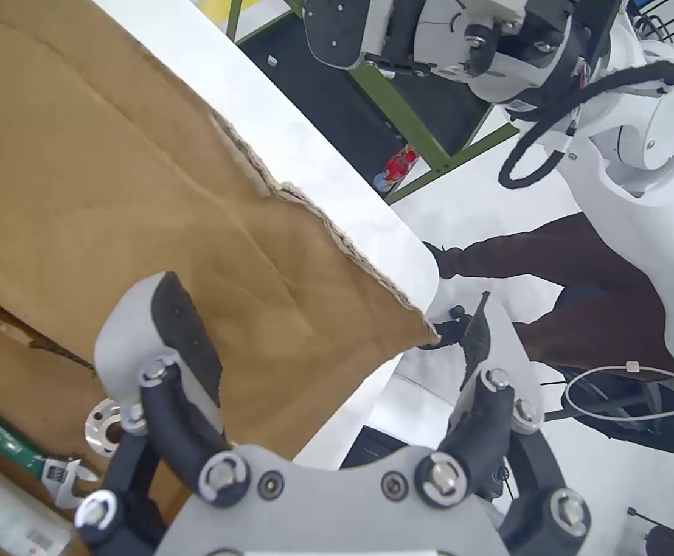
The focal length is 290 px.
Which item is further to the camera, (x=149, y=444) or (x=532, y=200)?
(x=532, y=200)

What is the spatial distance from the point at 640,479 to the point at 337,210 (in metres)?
2.98

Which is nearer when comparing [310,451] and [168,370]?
[168,370]

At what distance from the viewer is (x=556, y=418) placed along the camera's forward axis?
1.04 metres

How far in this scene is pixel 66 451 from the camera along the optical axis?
227mm

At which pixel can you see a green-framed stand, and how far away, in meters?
(418,135), 0.689 meters

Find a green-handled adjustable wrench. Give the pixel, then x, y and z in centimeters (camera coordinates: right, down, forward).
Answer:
(48, 469), at (-23.4, 15.5, 21.1)

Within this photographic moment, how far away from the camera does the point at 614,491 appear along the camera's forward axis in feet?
5.58

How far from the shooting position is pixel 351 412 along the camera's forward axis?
1.169 feet

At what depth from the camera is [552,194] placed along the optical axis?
1676mm

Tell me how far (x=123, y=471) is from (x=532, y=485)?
0.10 meters

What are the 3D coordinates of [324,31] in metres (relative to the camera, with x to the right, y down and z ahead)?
(-0.007, -0.145, 0.166)

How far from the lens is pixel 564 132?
168mm

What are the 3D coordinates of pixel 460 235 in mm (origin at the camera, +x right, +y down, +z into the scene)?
(582, -199, 1364)

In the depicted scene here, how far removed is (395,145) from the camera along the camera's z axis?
1066 millimetres

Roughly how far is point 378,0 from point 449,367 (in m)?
1.30

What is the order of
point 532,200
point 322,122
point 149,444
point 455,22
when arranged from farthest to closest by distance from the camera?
point 532,200, point 322,122, point 455,22, point 149,444

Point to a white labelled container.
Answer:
(0, 510)

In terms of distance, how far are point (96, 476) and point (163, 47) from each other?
426 millimetres

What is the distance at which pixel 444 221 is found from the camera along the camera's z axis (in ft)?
4.38
